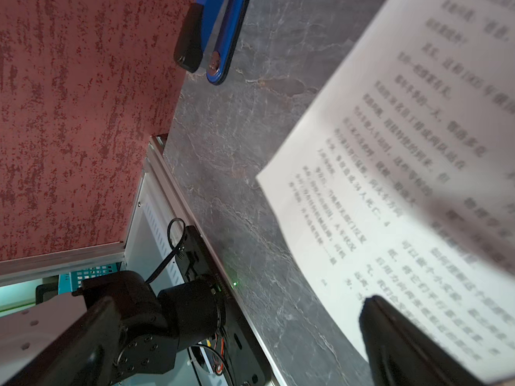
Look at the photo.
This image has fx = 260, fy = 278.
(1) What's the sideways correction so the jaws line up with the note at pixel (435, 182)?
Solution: Right 12.1 cm.
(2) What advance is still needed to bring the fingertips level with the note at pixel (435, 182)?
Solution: Approximately 7.7 cm.
